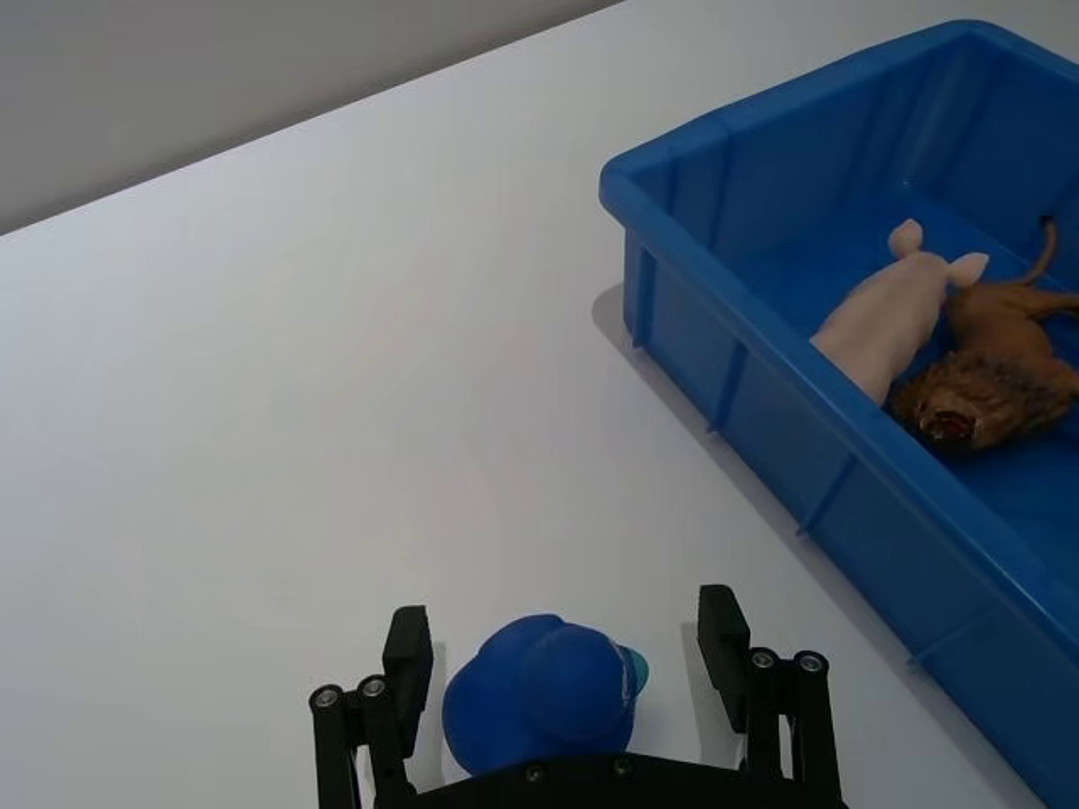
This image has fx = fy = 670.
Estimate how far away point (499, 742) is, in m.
0.16
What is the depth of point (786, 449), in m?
0.20
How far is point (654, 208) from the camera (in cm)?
19.5
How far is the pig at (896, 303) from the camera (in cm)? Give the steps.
Physical size ≈ 2.5 cm
Edge pixels: (866, 280), (931, 329)
Size in the image = sqrt((931 - 866)^2 + (329 - 280)^2) = 81 px
Depth = focal length * physical size / size in the image = 670 * 2.5 / 81 = 20.7 cm
